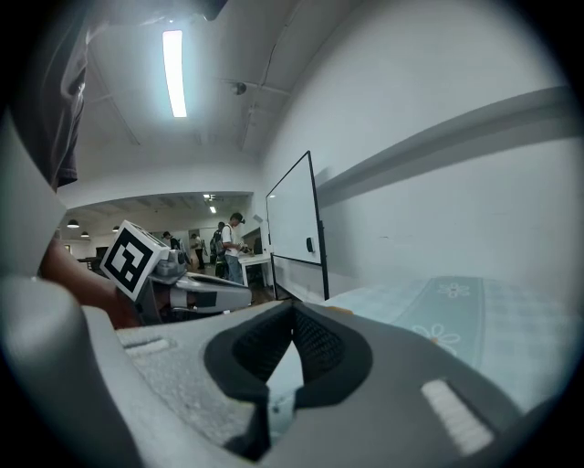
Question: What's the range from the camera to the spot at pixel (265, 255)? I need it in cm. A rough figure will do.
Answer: approximately 284 centimeters

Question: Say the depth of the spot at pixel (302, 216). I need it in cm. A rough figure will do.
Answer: approximately 120 centimeters

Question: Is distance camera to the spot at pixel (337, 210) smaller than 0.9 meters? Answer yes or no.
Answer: no

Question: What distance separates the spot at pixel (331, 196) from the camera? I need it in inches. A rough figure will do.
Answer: approximately 51 inches

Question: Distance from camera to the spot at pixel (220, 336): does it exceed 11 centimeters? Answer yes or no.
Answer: no

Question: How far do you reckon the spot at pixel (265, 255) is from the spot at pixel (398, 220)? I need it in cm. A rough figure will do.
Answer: approximately 249 centimeters

